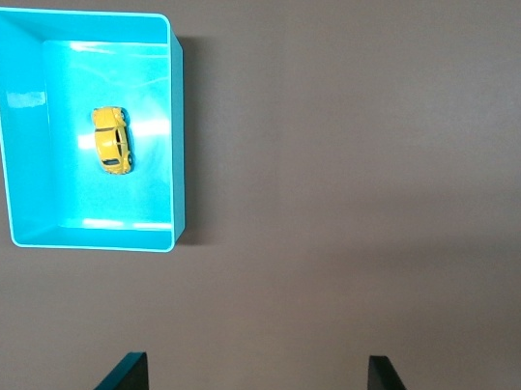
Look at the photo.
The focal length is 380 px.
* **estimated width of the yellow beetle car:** 4.7 centimeters.
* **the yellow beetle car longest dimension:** 10.4 centimeters.
